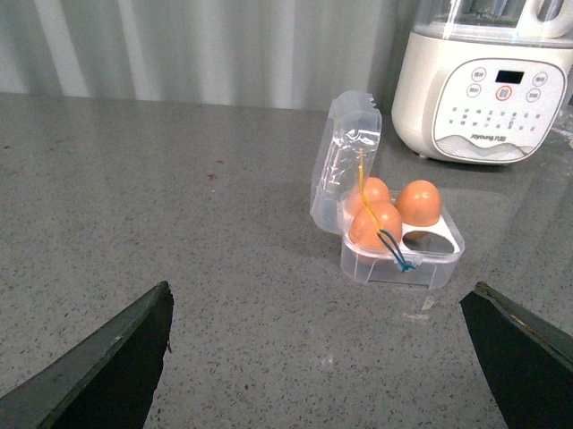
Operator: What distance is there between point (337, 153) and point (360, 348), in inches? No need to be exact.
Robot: 5 inches.
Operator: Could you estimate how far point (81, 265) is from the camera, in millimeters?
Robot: 300 millimeters.
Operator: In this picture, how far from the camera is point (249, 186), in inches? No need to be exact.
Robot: 17 inches.
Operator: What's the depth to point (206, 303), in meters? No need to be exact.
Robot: 0.27 meters.
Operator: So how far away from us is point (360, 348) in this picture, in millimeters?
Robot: 239 millimeters.
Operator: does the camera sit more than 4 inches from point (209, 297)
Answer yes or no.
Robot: Yes.
